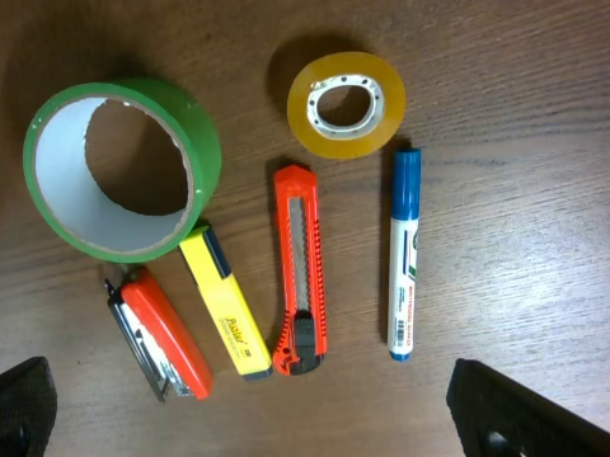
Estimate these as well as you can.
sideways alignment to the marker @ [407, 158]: right 8cm
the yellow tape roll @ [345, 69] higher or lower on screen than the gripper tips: higher
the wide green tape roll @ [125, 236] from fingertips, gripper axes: left 7cm, down 3cm, forward 13cm
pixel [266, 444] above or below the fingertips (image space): below
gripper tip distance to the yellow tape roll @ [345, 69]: 16cm
